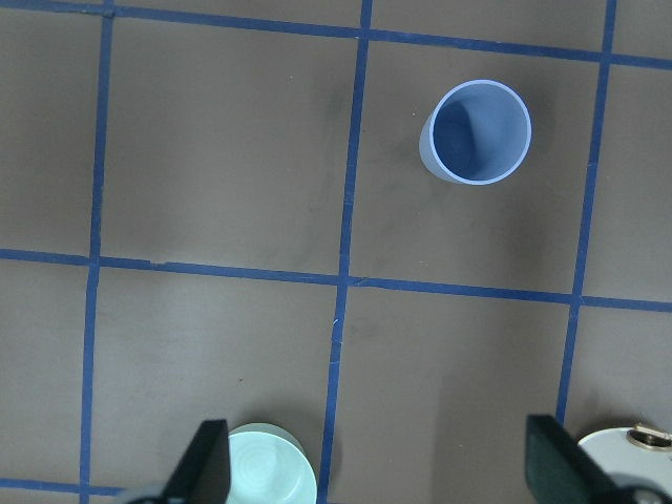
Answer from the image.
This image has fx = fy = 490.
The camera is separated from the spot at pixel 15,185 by 476mm.
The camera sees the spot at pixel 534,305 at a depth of 499mm.
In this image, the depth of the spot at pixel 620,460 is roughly 510mm.
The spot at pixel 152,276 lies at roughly 488mm from the camera.
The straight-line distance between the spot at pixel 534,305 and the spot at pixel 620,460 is 191mm.
